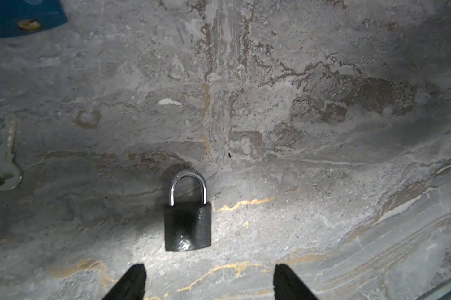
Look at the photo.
Seen from the camera, would moving rightward make the gripper's sideways miss of the spare key at pixel (1,173) worse?
a) no b) yes

b)

Tapping the blue lock at pixel (15,9) on its right edge sends it which way, away from the centre or toward the centre of the image?
a) toward the centre b) away from the centre

b)

If you covered the half of the photo that does show the blue lock at pixel (15,9), which half would stay visible, left or right?
a) right b) left

a)

With pixel rows counted downward from the top edge, which has the larger row number, the black padlock at pixel (187,225) or the blue lock at pixel (15,9)?
a) the black padlock b) the blue lock

a)

Tap the spare key at pixel (1,173) on its right side, camera view. Does the spare key at pixel (1,173) end up farther or closer, relative to the black padlock at pixel (187,225)?
a) closer b) farther

b)

